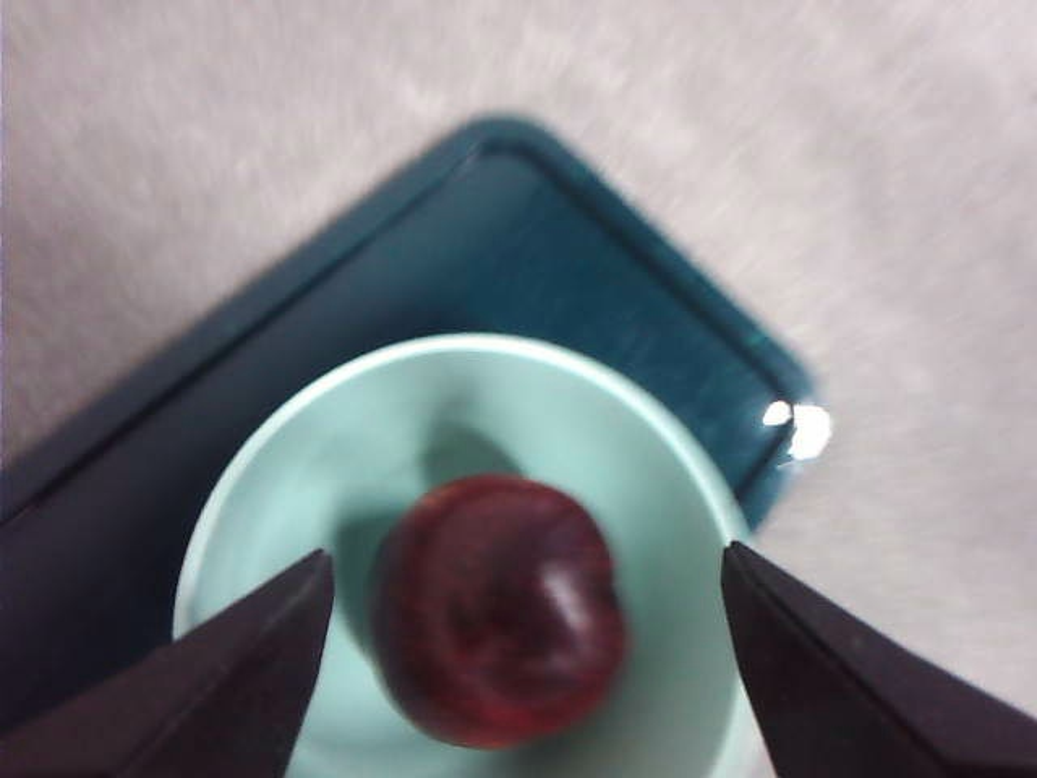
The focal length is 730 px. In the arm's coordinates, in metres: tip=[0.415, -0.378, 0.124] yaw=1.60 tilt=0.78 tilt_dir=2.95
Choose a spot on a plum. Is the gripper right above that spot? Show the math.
Plum: pixel (499, 610)
Where the gripper would land: (499, 596)
Offset right in the image ≈ 0.001 m
Offset up in the image ≈ -0.003 m
Image right, in the arm's axes = (cos(yaw), sin(yaw)) = (cos(1.60), sin(1.60)) = (-0.029, 1.000)
Image up, in the arm's axes = (-sin(yaw), cos(yaw)) = (-1.000, -0.029)
Move = offset right × image right + offset up × image up = 0.001 × (-0.029, 1.000) + (-0.003) × (-1.000, -0.029) = (0.003, 0.001) m
Target = tip + move = (0.415, -0.378) + (0.003, 0.001) = (0.418, -0.377) m
Length of the move = √(0.003² + 0.001²) = 0.003 m
Lined up (within 0.02 m)? 0.003 < 0.02, so yes
